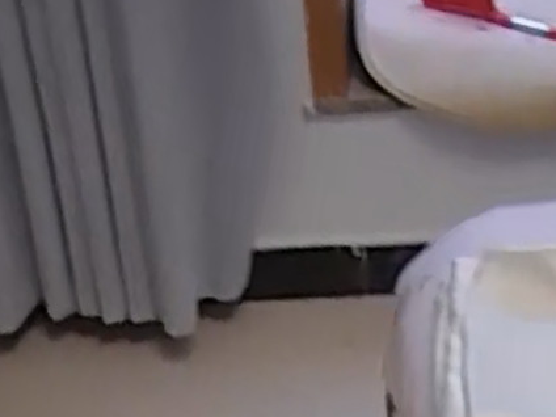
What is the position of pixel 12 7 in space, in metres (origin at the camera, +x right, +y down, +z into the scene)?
(-0.335, -0.254, 1.303)

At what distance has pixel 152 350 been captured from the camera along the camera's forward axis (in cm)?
164.0

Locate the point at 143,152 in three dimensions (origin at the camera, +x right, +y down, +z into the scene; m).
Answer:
(-0.187, -0.078, 1.450)

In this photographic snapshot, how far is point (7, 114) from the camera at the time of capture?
1.410 metres

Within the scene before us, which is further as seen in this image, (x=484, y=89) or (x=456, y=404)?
(x=484, y=89)

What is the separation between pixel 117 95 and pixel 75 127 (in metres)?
0.083

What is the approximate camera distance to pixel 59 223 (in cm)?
151.9

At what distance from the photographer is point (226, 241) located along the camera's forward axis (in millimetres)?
1542

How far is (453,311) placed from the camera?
30.98 inches

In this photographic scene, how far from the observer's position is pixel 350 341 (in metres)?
1.639

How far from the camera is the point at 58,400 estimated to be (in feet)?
5.507

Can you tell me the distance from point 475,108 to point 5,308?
749mm

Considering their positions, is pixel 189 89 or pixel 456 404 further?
pixel 189 89

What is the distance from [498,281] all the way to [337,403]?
819 mm

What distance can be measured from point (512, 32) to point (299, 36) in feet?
1.271

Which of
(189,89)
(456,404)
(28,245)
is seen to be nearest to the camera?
(456,404)

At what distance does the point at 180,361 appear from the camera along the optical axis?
1636 millimetres

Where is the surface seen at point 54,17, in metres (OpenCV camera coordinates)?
(-0.284, -0.243, 1.314)

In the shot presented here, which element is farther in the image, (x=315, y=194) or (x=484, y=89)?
(x=315, y=194)

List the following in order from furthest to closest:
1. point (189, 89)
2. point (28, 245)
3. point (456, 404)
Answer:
1. point (28, 245)
2. point (189, 89)
3. point (456, 404)

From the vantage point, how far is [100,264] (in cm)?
154.1

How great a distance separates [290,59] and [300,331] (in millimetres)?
477

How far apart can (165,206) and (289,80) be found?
0.843 feet
